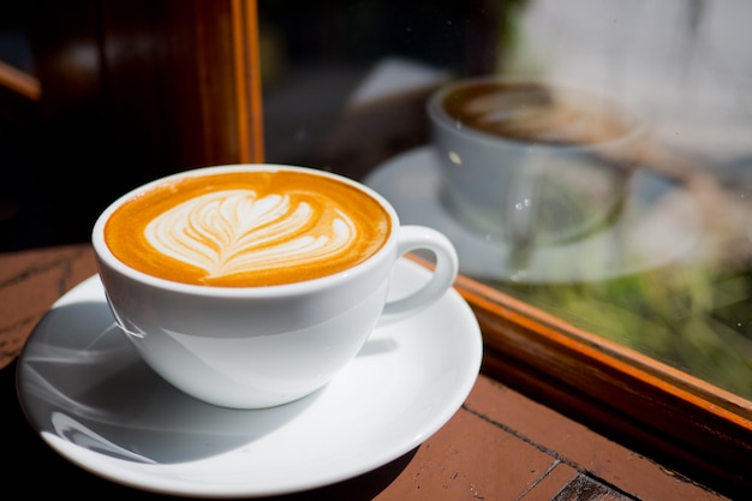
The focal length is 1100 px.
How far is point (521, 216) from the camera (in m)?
0.508
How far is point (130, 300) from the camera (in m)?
0.358
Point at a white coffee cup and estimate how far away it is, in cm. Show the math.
Position in the image: (272, 312)
Edges: (102, 284), (455, 269)
Size in pixels = sqrt((455 - 102)^2 + (284 - 269)^2) = 353 px
True size ≈ 11.9 cm
Distance from the camera = focal length * true size / size in pixels = 1100 * 11.9 / 353 = 37.1 cm
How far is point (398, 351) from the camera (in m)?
0.414
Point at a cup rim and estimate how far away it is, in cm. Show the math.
Position in the image: (240, 291)
Edges: (91, 240), (394, 238)
Size in pixels = sqrt((394 - 91)^2 + (240 - 238)^2) = 303 px
True size ≈ 9.7 cm
Distance from the camera = focal length * true size / size in pixels = 1100 * 9.7 / 303 = 35.2 cm
